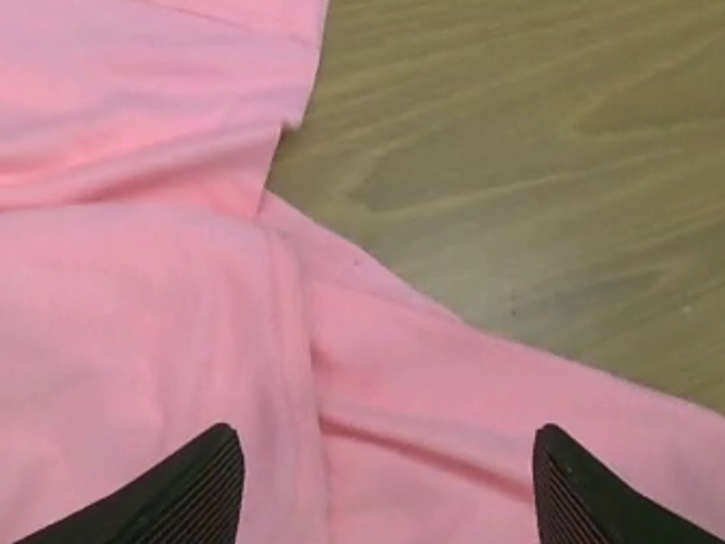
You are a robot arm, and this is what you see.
Check whether the spot at [313, 385] lies at a greater depth than the spot at [553, 450]. (Y/N)
Answer:
Y
Quick one: depth of the spot at [648, 89]? Report lengths in centimeters. Digits only.
Answer:
38.5
Checking: how far is the spot at [42, 247] from my camera right now? Report lengths in centimeters. Digits only.
Answer:
30.5
camera to the spot at [456, 102] distance pls
Report lengths in centimeters. Digits only.
Answer:
35.8
Compute the depth of the spot at [352, 281] in camera coordinates. Report lengths in centimeters. Digits only.
Answer:
33.0
what depth is the spot at [577, 296] at
Report lengths in centimeters. Digits only.
Answer:
35.3
Can you measure the spot at [42, 247] to the spot at [456, 102]? Report lengths in centimeters. Digits only.
Answer:
17.3
